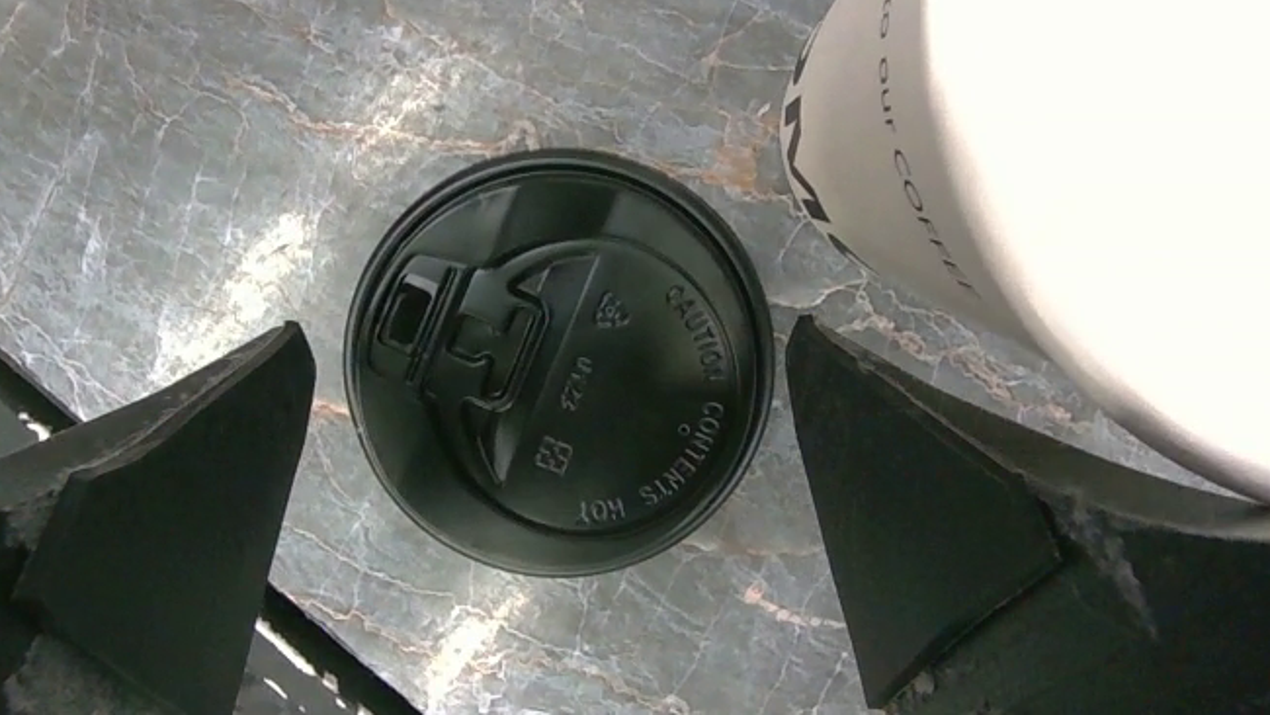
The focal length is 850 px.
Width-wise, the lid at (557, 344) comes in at 8.4 centimetres.
